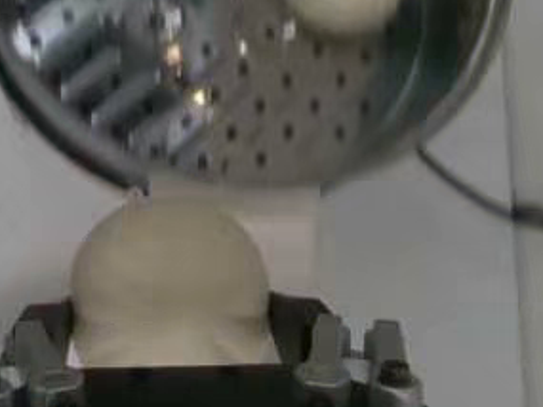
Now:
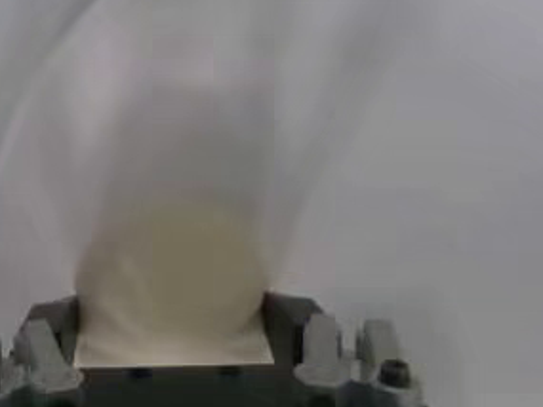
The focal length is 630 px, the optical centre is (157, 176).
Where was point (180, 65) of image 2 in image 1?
out of view
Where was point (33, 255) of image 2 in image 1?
out of view
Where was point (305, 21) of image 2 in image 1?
hidden
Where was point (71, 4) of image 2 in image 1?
out of view
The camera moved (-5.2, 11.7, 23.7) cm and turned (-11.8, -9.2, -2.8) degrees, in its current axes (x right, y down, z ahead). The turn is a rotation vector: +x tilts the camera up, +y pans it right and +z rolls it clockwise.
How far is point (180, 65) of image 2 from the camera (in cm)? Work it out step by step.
In image 1: out of view, so can't triangulate
Depth ≈ 24.5 cm
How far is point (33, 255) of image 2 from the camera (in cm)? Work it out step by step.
In image 1: out of view, so can't triangulate
Depth ≈ 24.3 cm
